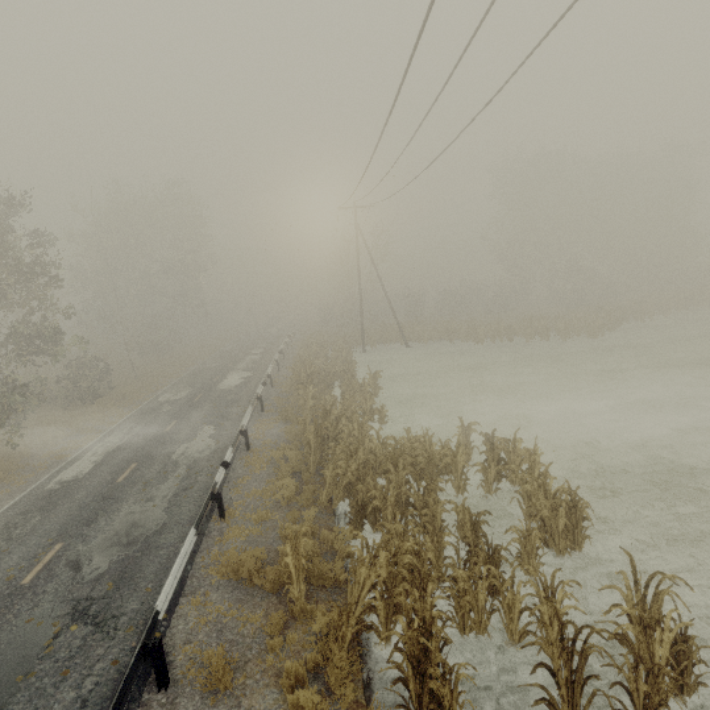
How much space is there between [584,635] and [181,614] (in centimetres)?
766

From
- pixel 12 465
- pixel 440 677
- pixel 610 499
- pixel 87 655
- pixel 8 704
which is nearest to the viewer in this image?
pixel 440 677

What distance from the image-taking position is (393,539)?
878cm

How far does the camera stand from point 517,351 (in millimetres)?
30600

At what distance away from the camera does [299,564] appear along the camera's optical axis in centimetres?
845

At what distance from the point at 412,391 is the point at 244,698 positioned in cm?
1859

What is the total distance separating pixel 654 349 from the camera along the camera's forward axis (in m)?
26.7

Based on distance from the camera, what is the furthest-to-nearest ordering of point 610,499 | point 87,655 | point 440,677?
point 610,499 → point 87,655 → point 440,677

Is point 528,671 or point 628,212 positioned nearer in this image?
point 528,671

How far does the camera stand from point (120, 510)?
41.8 ft

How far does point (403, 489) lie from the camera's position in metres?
11.6

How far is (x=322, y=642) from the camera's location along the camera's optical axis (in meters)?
7.59

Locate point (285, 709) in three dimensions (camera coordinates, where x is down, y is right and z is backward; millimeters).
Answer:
(5400, -1093, -6735)

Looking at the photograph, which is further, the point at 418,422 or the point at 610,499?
the point at 418,422

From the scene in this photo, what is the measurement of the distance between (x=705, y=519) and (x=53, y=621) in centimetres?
1484

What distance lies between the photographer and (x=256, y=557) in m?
9.74

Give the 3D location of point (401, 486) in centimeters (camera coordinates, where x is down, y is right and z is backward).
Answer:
(351, 120, -1165)

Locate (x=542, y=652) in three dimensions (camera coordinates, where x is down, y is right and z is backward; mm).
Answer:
(5104, 3193, -7773)

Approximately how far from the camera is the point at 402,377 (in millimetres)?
27805

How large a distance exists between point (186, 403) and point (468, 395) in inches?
625

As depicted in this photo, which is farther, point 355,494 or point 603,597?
point 355,494
